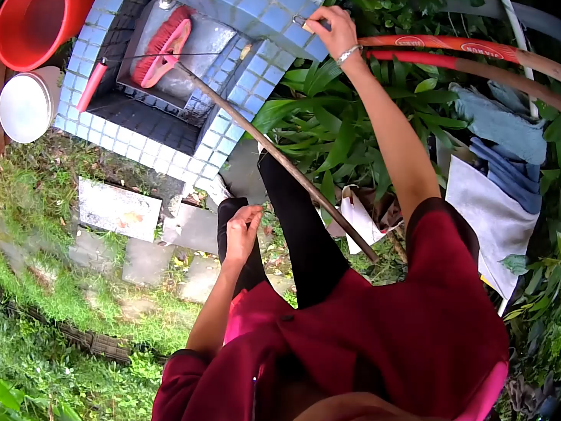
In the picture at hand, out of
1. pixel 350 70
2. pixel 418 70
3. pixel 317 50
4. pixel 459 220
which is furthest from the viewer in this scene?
pixel 418 70

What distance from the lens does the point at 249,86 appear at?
1.836ft

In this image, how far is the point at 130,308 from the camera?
70.13 inches

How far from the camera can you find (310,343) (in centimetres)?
21.5

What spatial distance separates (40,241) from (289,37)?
1.875 m

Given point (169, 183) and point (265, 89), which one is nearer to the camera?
point (265, 89)

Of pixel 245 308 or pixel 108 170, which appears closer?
pixel 245 308

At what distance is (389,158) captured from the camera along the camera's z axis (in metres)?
0.321

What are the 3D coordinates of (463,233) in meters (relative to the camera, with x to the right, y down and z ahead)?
(0.214, 0.027, 0.211)

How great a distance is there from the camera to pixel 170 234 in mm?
1232

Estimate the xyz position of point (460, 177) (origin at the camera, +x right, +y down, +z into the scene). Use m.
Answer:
(0.440, -0.076, 0.443)

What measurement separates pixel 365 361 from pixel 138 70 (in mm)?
951

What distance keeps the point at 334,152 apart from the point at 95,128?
2.265 feet

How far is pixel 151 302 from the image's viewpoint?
1678 millimetres

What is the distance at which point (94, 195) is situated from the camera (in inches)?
37.64

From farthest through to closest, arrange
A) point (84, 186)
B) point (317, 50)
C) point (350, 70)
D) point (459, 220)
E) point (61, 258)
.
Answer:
point (61, 258), point (84, 186), point (317, 50), point (350, 70), point (459, 220)

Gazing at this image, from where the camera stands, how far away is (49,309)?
139.1cm

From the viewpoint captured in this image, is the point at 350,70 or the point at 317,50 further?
the point at 317,50

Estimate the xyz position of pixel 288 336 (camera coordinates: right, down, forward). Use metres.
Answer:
(0.012, 0.142, 0.240)

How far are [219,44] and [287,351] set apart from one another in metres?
0.867

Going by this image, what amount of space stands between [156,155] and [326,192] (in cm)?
57.6

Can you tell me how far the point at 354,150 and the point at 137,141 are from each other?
648mm

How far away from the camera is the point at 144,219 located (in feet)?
3.696
